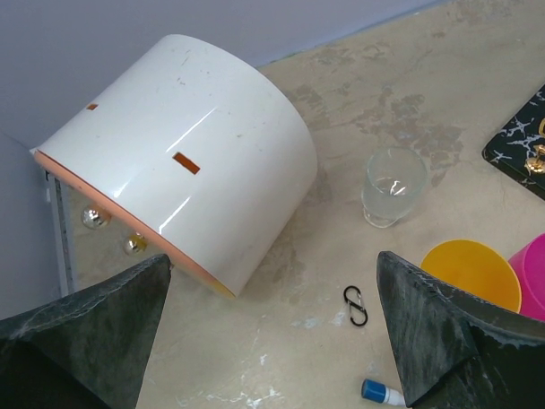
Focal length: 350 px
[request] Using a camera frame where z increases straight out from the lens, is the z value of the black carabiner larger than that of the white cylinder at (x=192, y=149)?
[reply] Yes
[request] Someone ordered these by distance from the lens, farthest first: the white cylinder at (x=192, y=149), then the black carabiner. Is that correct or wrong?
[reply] Wrong
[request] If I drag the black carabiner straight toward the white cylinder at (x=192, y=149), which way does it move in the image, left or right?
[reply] Left
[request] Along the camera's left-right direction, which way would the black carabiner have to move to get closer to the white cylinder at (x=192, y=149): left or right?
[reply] Left
